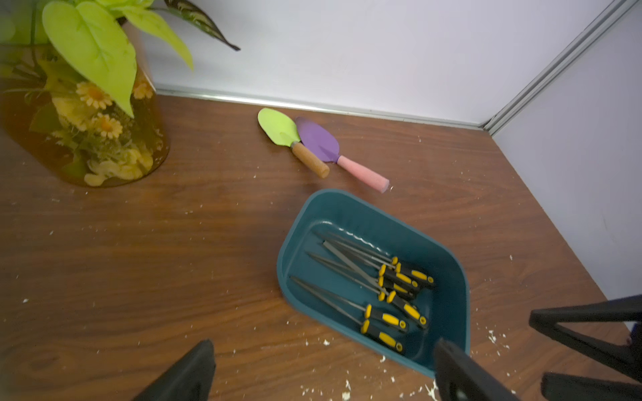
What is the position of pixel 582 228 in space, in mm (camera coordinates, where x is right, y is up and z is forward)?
(621, -22, 533)

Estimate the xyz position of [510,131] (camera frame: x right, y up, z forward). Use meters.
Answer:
(0.551, 0.236, 0.655)

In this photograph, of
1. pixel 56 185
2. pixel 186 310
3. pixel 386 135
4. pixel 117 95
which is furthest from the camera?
pixel 386 135

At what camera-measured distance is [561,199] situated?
22.12 inches

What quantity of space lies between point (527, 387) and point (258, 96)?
65.8cm

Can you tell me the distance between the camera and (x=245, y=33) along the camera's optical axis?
0.37 m

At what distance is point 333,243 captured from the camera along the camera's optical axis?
34.6 centimetres

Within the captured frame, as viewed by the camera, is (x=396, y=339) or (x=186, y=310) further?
(x=396, y=339)

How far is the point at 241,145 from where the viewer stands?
0.39 metres

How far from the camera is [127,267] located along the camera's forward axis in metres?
0.26

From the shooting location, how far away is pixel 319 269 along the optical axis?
32.4cm

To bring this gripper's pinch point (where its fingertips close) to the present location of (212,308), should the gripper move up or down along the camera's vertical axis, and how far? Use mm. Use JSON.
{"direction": "down", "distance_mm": 50}

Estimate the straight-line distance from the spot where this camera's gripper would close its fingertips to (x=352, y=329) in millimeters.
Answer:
226

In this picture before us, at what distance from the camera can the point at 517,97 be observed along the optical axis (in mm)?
621

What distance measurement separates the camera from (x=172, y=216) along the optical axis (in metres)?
0.30

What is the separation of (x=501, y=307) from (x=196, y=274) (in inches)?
19.28

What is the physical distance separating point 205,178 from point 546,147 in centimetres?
80.7

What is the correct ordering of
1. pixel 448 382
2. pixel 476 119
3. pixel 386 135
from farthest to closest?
pixel 476 119 → pixel 386 135 → pixel 448 382

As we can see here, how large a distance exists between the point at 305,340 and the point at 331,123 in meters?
0.39

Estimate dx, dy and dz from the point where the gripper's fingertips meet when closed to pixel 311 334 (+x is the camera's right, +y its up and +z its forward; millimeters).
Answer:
(-12, -86, 189)

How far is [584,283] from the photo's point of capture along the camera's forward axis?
49.4 centimetres

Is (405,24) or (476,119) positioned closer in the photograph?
(405,24)

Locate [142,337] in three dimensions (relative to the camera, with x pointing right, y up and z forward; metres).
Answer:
(-0.188, -0.118, 0.237)

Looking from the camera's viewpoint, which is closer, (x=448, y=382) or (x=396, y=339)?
(x=448, y=382)

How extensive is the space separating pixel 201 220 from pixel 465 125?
75.4 centimetres

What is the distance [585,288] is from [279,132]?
2.360 feet

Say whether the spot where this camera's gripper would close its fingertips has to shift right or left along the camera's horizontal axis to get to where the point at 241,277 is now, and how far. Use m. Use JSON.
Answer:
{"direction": "left", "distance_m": 0.103}
